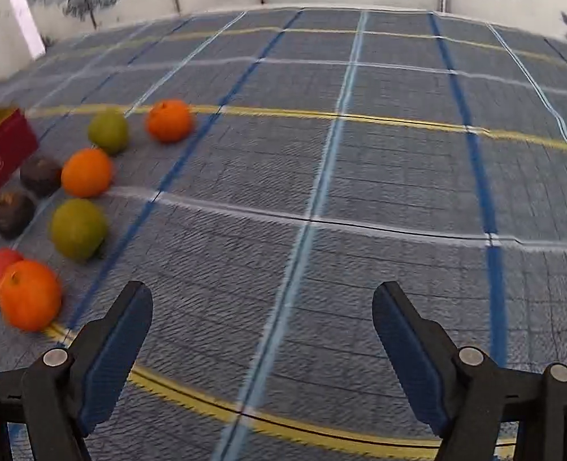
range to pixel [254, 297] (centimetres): 17
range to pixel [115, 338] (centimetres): 8
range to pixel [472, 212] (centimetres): 19
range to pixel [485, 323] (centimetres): 14
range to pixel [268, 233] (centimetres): 19
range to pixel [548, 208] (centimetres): 18
